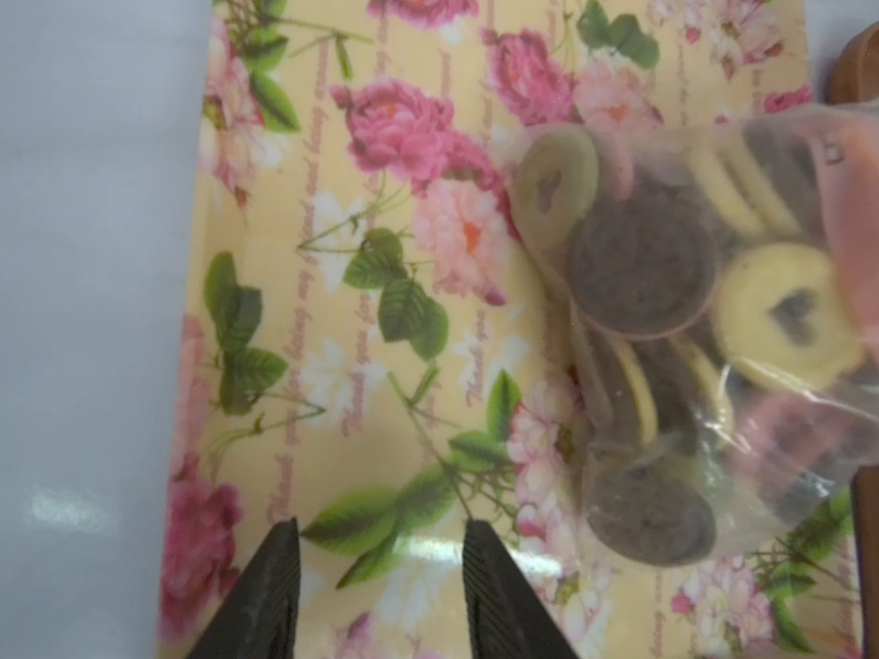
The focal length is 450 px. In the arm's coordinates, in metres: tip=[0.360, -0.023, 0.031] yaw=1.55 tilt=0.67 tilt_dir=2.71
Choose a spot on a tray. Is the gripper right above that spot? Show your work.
Tray: at (374, 13)
Where the gripper would land: (363, 520)
Error right in the image ≈ 0.001 m
Error up in the image ≈ 0.130 m
Image right, in the arm's axes = (cos(yaw), sin(yaw)) = (cos(1.55), sin(1.55)) = (0.021, 1.000)
Image up, in the arm's axes = (-sin(yaw), cos(yaw)) = (-1.000, 0.021)
Move = error right × image right + error up × image up = 0.001 × (0.021, 1.000) + 0.130 × (-1.000, 0.021) = (-0.130, 0.004) m
Target = tip + move = (0.360, -0.023) + (-0.130, 0.004) = (0.230, -0.019) m
Distance to move = √((-0.130)² + 0.004²) = 0.130 m
Lined up (within 0.02 m)? 0.130 ≥ 0.02, so no
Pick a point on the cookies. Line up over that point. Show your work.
Cookies: at (642, 275)
Where the gripper would land: (363, 520)
Error right in the image ≈ 0.052 m
Error up in the image ≈ 0.055 m
Image right, in the arm's axes = (cos(yaw), sin(yaw)) = (cos(1.55), sin(1.55)) = (0.021, 1.000)
Image up, in the arm's axes = (-sin(yaw), cos(yaw)) = (-1.000, 0.021)
Move = error right × image right + error up × image up = 0.052 × (0.021, 1.000) + 0.055 × (-1.000, 0.021) = (-0.054, 0.053) m
Target = tip + move = (0.360, -0.023) + (-0.054, 0.053) = (0.306, 0.030) m
Distance to move = √((-0.054)² + 0.053²) = 0.076 m
Lined up before the move (within 0.02 m)? 0.076 ≥ 0.02, so no
